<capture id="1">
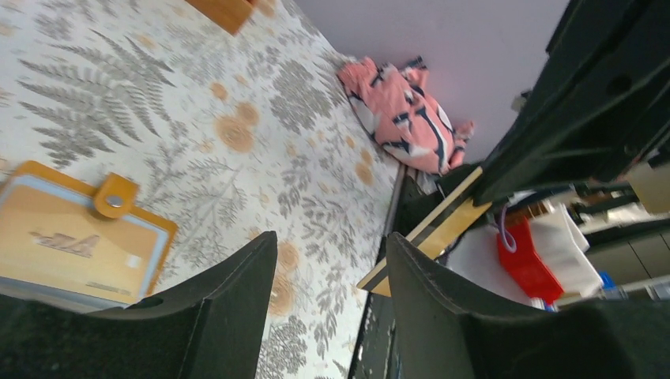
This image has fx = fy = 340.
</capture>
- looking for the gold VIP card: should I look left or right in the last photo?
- left
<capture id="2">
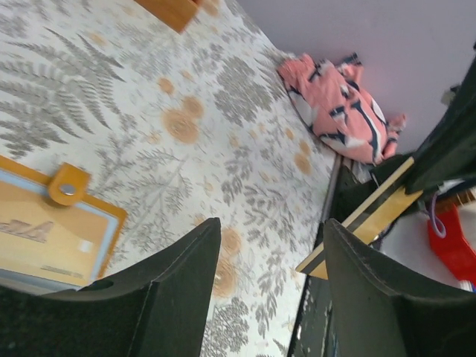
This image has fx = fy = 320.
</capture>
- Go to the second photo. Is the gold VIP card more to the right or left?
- left
